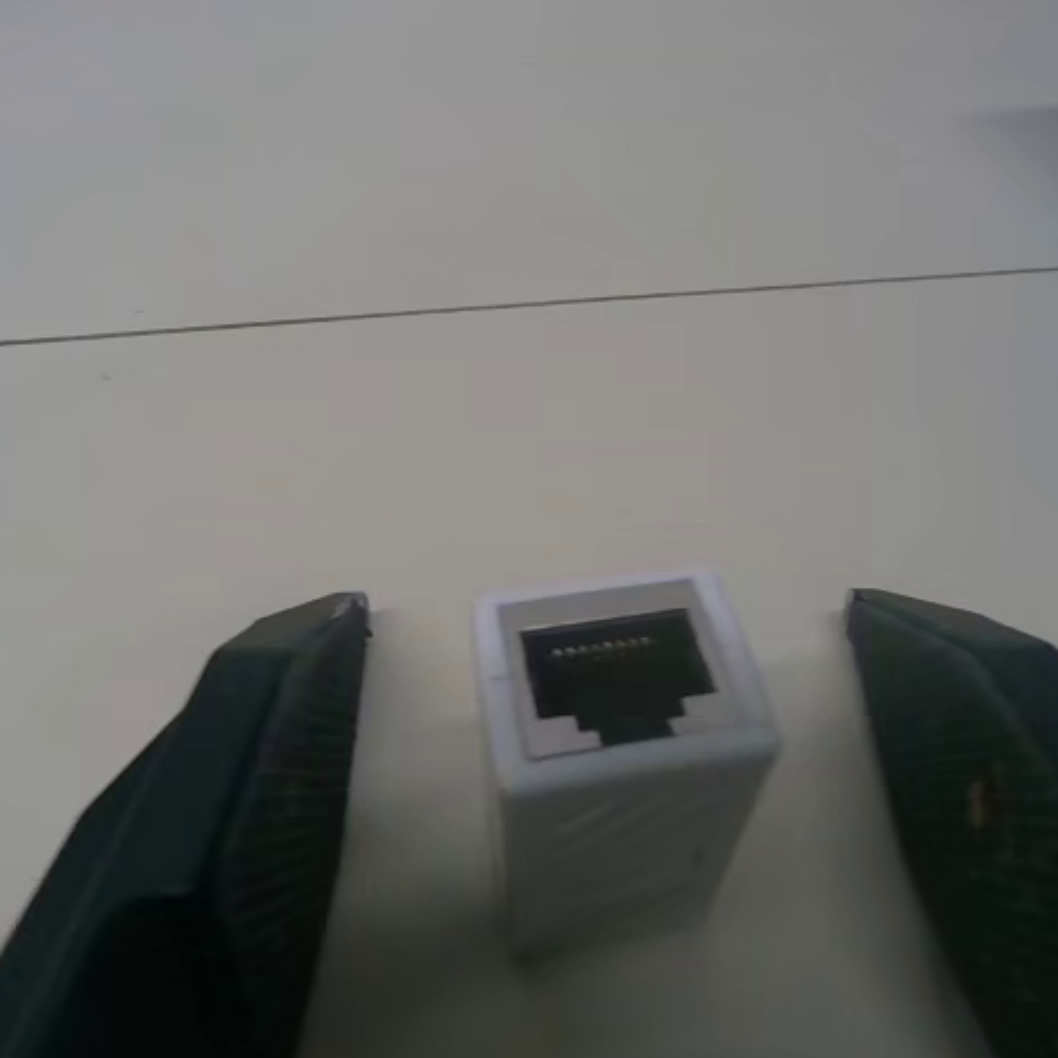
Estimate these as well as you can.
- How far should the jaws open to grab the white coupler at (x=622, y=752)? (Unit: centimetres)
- Just about 2.2 cm.
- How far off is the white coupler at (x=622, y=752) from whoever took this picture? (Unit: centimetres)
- I'd estimate 6.9 cm.
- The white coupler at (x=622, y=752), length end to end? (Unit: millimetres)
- I'd guess 34 mm.
